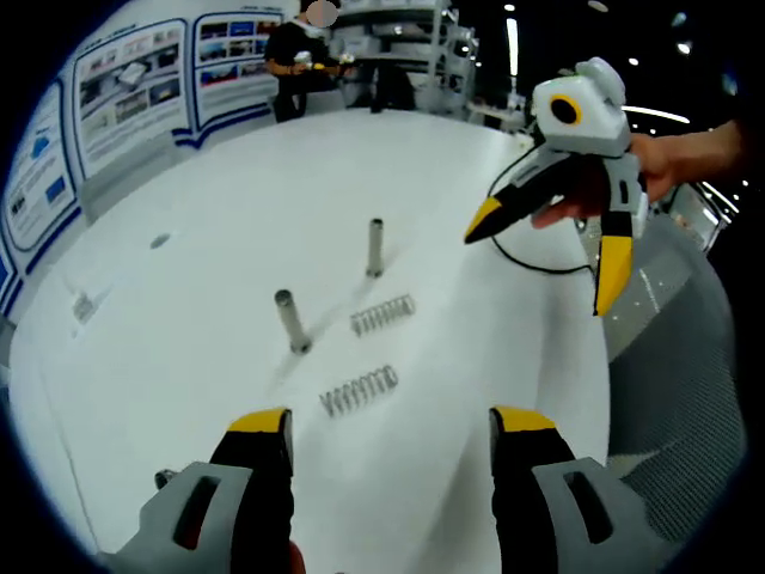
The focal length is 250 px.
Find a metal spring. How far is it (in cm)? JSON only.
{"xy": [373, 317], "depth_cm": 20.8}
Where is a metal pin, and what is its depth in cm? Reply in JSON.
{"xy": [288, 311], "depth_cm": 14.6}
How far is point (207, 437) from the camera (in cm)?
12.3
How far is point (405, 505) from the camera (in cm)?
11.2
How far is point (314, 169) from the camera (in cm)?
44.3
